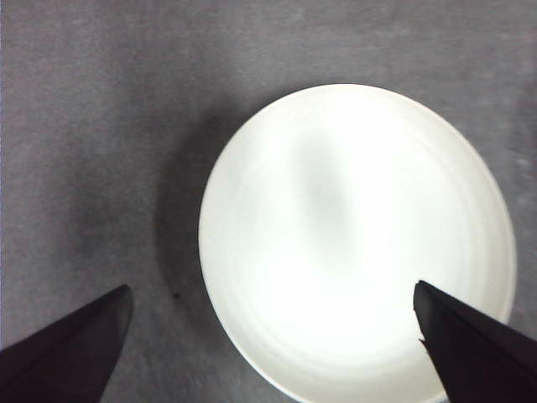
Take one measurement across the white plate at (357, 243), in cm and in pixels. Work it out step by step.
True size ≈ 20.6 cm
Opposite edges: (199, 243), (514, 243)
Size in pixels = 514 - 199 = 315 px
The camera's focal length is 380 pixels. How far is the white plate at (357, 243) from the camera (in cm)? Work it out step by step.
Depth = focal length * true size / size in pixels = 380 * 20.6 / 315 = 24.9 cm
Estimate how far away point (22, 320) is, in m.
0.217
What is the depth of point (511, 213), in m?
0.287
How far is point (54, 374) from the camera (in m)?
0.086
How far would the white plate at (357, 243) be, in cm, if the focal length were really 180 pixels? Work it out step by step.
Depth = focal length * true size / size in pixels = 180 * 20.6 / 315 = 11.8 cm
